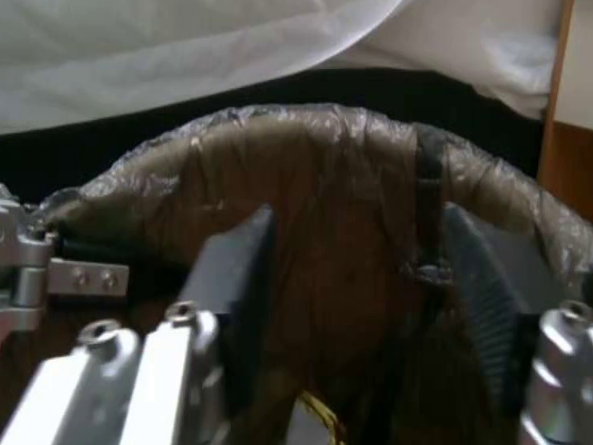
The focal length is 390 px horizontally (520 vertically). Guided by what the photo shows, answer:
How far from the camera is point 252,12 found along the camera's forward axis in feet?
1.189

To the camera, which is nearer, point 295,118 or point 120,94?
point 295,118

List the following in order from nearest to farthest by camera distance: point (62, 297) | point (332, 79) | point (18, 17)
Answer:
point (62, 297) → point (18, 17) → point (332, 79)

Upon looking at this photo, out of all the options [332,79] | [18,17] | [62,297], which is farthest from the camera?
[332,79]

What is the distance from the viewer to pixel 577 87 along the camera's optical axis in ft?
1.614

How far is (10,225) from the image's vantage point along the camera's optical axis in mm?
147

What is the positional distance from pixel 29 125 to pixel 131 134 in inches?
3.21

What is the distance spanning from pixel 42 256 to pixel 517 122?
590 millimetres

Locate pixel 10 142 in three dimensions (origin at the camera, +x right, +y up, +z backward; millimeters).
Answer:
(-259, 54, -368)

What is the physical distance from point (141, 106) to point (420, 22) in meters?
0.316

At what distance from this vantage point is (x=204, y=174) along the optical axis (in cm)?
17.7

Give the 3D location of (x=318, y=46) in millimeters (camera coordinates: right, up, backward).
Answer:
(21, 129, -379)

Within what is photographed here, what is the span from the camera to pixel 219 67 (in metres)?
0.374

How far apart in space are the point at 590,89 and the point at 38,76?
0.617 m

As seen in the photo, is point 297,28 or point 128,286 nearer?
point 128,286

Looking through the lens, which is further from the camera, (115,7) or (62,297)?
(115,7)

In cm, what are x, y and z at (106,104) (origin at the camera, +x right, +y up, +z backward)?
(-17.3, 8.1, -36.6)

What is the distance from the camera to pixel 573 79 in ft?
1.630

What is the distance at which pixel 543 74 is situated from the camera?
1.698 ft

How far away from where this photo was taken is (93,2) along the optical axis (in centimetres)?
33.0

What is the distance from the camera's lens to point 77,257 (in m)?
0.172

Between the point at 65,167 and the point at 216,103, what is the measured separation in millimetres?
150

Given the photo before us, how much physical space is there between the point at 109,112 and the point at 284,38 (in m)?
0.170
